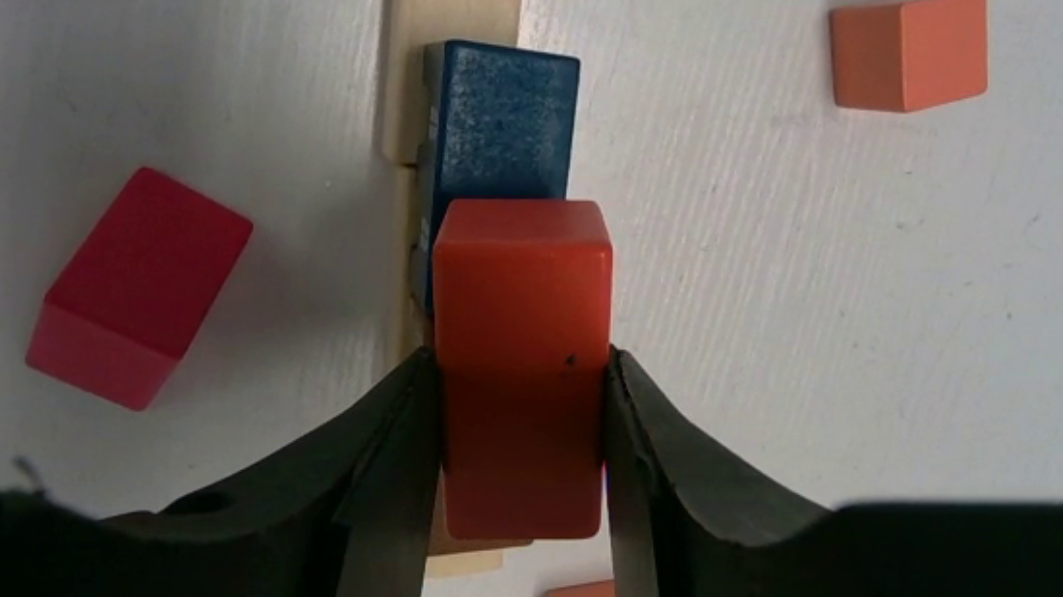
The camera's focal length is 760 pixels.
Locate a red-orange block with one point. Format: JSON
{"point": [520, 290]}
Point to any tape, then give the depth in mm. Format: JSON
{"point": null, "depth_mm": null}
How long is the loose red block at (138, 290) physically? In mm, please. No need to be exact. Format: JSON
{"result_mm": 56}
